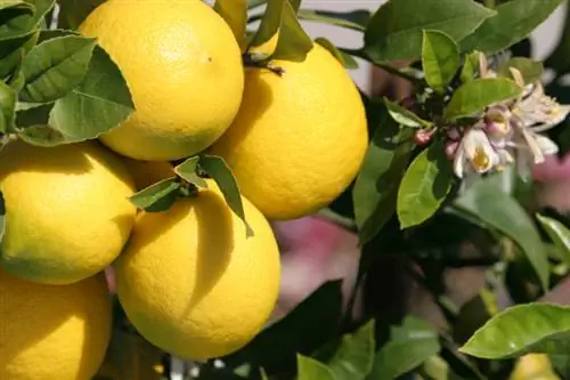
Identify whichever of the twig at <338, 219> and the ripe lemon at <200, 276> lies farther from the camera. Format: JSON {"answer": "twig"}
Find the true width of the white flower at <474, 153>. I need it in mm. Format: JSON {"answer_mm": 21}
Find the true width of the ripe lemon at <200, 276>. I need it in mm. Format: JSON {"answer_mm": 67}
